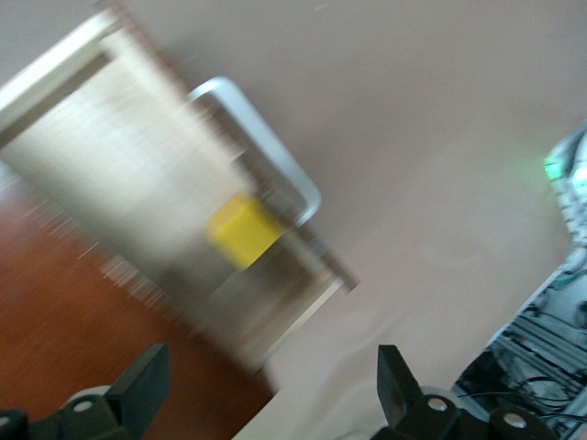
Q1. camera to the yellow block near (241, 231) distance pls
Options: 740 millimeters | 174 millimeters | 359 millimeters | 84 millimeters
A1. 359 millimeters

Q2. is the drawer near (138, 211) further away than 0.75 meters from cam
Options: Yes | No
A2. No

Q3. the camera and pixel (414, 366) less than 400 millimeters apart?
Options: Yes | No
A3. No

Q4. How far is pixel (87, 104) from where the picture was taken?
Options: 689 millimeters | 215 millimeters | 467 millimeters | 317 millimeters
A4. 317 millimeters

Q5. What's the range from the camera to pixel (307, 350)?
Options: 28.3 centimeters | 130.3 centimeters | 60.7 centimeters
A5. 60.7 centimeters

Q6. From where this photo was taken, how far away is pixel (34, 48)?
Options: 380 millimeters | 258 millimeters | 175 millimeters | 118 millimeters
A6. 380 millimeters

